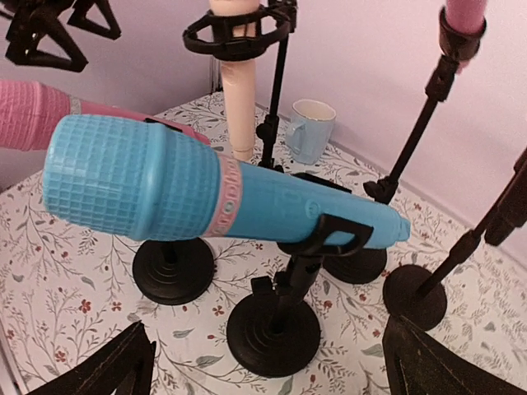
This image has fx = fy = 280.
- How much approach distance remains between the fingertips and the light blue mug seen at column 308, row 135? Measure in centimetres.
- around 43.1 centimeters
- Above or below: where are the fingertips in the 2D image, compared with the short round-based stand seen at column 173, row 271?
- below
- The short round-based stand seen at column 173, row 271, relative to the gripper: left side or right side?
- left
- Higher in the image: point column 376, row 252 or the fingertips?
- point column 376, row 252
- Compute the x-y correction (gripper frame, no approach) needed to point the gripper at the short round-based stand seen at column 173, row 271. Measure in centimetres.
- left by 11.7 centimeters, down by 14.5 centimeters
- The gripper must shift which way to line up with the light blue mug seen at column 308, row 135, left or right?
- right
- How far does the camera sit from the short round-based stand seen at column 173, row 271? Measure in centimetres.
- around 33.8 centimeters
